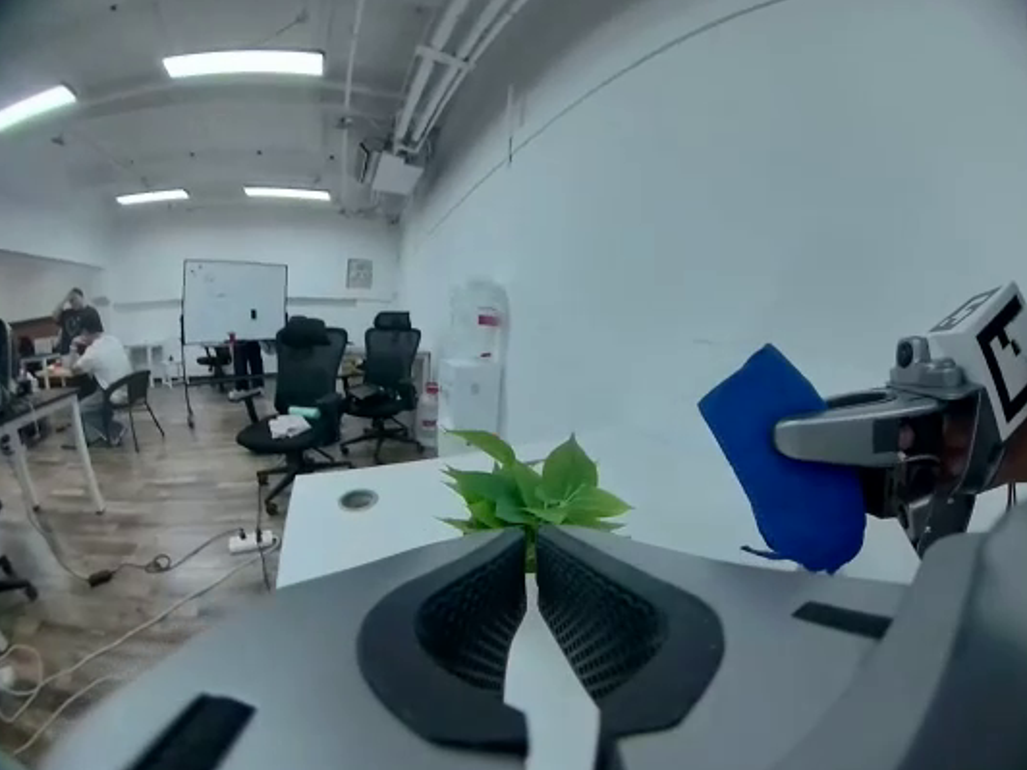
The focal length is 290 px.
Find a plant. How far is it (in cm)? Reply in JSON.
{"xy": [531, 479], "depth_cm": 25.9}
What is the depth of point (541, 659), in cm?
21.7
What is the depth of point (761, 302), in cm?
60.6
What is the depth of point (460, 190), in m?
2.283
